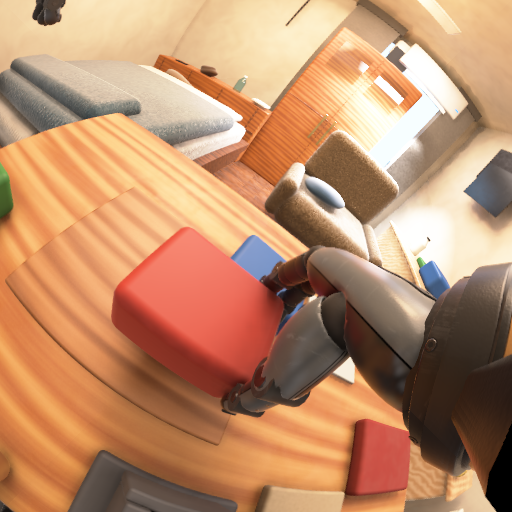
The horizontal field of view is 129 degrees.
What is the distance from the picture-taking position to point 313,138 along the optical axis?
222.9 centimetres

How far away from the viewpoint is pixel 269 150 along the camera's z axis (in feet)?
8.040

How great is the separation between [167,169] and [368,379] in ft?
1.430

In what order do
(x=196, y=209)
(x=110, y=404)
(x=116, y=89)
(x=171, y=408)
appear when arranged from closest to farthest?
(x=110, y=404) < (x=171, y=408) < (x=196, y=209) < (x=116, y=89)

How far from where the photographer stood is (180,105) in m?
1.192

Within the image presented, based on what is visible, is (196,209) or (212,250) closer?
(212,250)

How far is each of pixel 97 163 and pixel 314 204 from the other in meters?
1.424

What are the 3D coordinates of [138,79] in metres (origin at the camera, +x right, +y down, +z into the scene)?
(-0.875, -1.315, 1.169)

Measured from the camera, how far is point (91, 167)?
28.0 cm

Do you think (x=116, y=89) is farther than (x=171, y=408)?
Yes

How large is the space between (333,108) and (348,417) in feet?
8.462

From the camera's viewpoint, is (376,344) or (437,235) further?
(437,235)

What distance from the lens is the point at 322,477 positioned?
0.610 feet

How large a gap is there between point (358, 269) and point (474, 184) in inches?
113.79

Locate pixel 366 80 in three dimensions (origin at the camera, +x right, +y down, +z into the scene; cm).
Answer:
(114.9, -182.5, 166.5)

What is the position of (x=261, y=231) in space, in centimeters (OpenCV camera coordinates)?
(1.1, -4.7, 43.5)

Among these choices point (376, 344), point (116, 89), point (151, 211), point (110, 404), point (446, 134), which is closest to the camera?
point (376, 344)

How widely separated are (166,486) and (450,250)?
2.739m

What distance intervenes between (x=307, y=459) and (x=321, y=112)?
264.3 cm

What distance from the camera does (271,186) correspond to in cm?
269.4

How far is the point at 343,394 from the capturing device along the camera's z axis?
29.7cm

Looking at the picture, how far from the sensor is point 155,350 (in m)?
0.131

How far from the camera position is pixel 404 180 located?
8.669 ft
